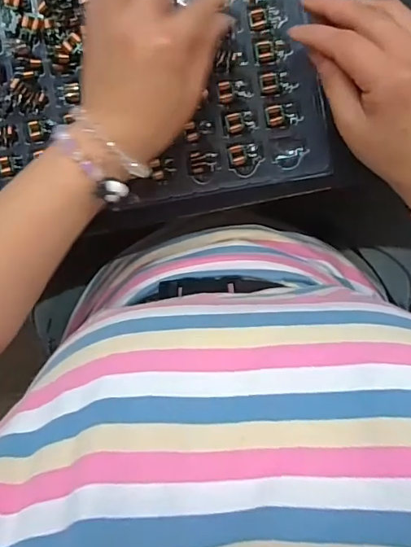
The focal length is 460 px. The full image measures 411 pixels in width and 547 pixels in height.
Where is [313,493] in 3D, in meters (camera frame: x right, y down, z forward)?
(0.037, 0.075, 0.188)

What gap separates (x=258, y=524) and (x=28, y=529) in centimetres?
7.9

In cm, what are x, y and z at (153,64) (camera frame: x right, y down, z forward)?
(-2.9, -11.7, 23.5)

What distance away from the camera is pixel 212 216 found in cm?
49.3

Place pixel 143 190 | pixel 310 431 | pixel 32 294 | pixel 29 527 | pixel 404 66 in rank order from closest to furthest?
pixel 29 527
pixel 310 431
pixel 404 66
pixel 32 294
pixel 143 190

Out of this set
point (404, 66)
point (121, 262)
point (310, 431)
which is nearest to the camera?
point (310, 431)

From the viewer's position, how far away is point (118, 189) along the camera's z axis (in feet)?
0.860

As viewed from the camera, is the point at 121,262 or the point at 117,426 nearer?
the point at 117,426

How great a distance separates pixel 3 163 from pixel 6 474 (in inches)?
9.69

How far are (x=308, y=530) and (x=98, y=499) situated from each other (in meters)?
0.074

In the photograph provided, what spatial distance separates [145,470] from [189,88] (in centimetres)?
19.9

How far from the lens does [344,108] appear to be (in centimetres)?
27.6

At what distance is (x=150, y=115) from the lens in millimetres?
253

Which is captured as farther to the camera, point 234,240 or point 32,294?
point 234,240

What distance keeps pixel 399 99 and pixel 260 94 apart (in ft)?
0.341

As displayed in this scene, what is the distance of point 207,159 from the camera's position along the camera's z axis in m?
0.337

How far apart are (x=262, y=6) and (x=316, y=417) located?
0.271m

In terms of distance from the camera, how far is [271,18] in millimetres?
309

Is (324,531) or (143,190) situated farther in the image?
(143,190)

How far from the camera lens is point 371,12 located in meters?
0.255

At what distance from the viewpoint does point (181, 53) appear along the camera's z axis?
243 mm

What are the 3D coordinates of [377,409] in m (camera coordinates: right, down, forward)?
(0.065, 0.049, 0.199)

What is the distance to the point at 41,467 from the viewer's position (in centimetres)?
18.3
